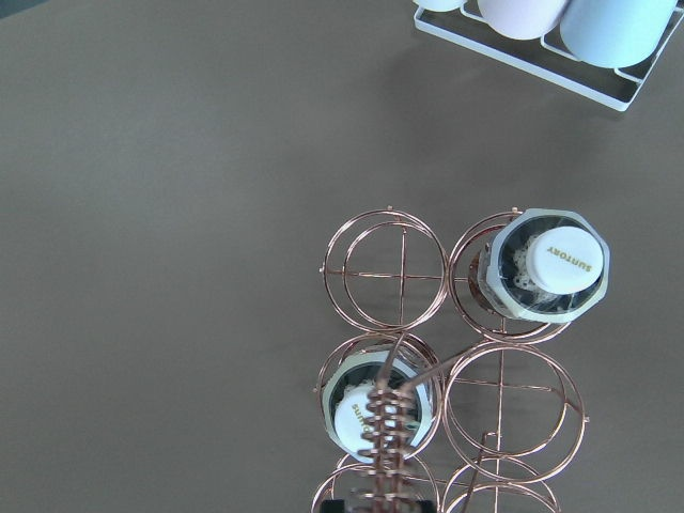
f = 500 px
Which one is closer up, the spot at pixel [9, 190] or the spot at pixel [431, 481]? spot at pixel [431, 481]
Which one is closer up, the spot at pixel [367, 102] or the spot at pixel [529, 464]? spot at pixel [529, 464]
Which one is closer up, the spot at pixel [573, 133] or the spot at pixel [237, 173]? spot at pixel [573, 133]
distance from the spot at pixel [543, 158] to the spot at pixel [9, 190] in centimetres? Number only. 62.6
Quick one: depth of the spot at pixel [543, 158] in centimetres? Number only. 47.6
